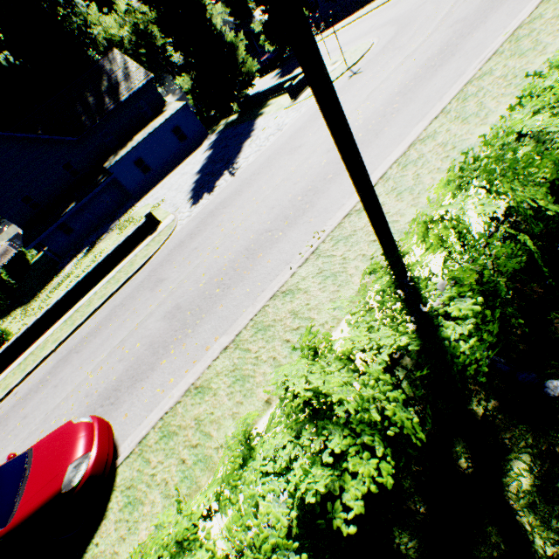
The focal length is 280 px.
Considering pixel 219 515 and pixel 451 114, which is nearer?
pixel 219 515

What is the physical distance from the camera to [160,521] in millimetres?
2504

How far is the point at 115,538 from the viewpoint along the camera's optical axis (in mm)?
4496

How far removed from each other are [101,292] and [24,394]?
4.90 metres

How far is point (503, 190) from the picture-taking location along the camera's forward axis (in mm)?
2703

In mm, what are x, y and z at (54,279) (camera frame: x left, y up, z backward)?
(18960, 37, -23562)

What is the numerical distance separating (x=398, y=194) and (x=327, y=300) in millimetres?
3039

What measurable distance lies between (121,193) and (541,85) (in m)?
35.9

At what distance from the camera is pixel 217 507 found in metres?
3.96

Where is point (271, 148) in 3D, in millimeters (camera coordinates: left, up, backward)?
(419, 6588, -14102)

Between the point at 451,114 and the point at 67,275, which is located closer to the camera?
the point at 451,114

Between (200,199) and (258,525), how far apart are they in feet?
49.0

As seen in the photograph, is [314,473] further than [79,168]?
No

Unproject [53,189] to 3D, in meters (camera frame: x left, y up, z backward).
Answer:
(22.92, 9.18, -28.38)

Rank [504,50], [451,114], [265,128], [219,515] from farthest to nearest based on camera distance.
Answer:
[265,128] → [504,50] → [451,114] → [219,515]

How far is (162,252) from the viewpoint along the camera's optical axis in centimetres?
1283

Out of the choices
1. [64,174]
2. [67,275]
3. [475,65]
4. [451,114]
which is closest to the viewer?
[451,114]

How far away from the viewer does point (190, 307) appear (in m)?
8.22

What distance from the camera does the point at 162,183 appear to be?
25.4 m

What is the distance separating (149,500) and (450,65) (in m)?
14.1

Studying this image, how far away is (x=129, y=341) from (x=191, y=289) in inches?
101

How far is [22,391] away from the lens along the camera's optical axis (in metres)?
11.1

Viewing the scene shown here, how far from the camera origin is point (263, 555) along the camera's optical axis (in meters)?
1.89
